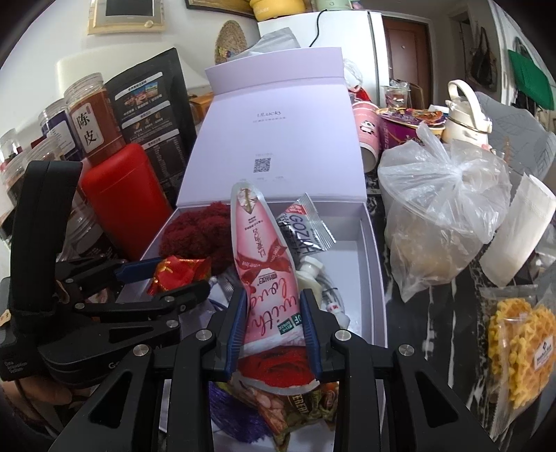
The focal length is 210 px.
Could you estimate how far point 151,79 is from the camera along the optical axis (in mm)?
215

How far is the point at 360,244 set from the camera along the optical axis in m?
0.207

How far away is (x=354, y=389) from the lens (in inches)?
1.91

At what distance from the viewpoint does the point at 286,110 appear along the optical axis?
250mm

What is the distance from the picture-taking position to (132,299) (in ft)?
0.570

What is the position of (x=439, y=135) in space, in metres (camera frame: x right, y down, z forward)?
(0.268, -0.165, 0.239)

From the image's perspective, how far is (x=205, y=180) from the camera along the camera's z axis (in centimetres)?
24.7

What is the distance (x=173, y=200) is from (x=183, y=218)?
0.428 ft

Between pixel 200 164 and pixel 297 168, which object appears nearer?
pixel 297 168

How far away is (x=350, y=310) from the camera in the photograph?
17.5 cm

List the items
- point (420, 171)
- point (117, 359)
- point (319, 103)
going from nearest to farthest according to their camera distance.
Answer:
point (117, 359)
point (420, 171)
point (319, 103)

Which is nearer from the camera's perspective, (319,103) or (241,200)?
(241,200)

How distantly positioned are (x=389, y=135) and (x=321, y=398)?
14.27 inches

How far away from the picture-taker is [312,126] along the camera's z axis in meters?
0.232

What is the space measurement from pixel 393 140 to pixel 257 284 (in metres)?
0.321

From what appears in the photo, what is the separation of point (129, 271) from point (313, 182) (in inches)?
7.66

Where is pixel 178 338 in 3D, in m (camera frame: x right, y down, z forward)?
(-0.052, 0.055, 0.100)

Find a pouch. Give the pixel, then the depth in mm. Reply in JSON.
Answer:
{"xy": [264, 264], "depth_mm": 130}
